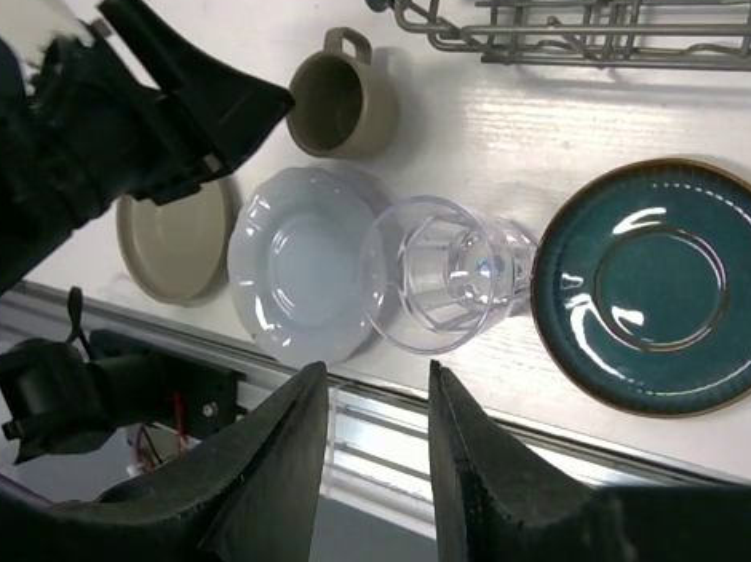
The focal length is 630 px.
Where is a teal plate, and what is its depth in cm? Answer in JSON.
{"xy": [667, 288], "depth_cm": 34.6}
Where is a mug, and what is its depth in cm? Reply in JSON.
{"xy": [344, 117], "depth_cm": 42.7}
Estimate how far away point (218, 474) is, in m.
0.084
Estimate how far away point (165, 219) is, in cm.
56.0
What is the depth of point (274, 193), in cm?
47.7
